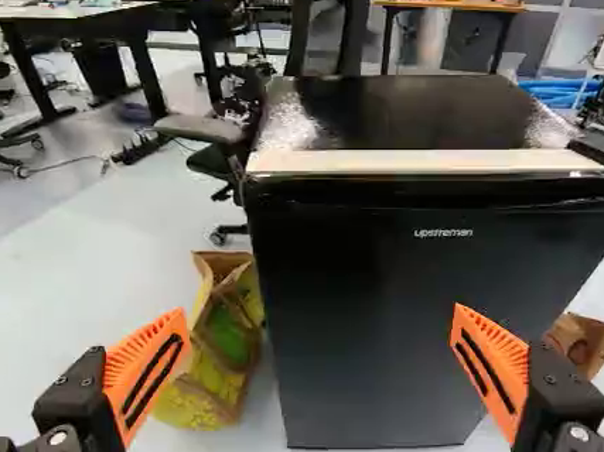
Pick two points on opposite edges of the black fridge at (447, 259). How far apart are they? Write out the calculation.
Real span ≈ 44.5 cm
Opposite edges: (258, 264), (603, 256)
Span in the image = √((603 - 258)² + (264 - 256)²) = 345 px
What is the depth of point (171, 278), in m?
1.34
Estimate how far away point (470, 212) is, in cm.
38.1
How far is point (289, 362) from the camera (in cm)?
59.4
